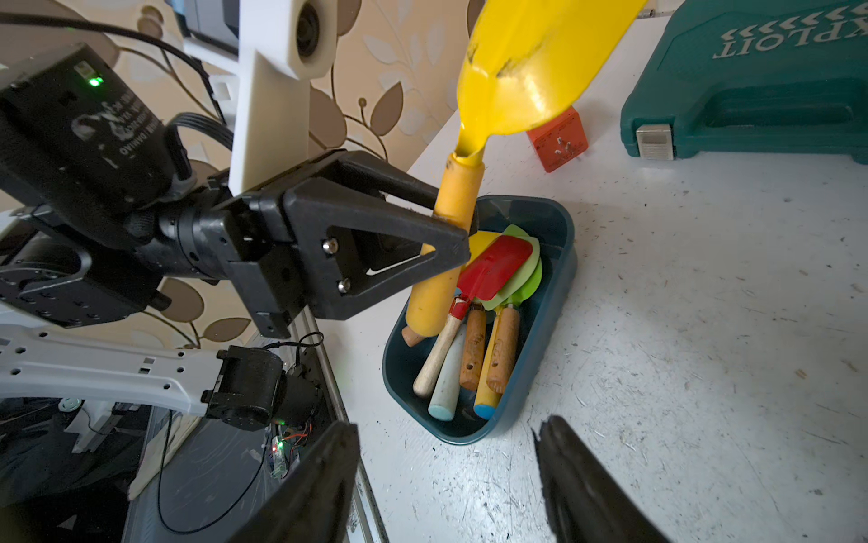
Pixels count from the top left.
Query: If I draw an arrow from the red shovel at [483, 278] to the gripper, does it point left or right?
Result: left
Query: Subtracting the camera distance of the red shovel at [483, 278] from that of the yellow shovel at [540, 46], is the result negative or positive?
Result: negative
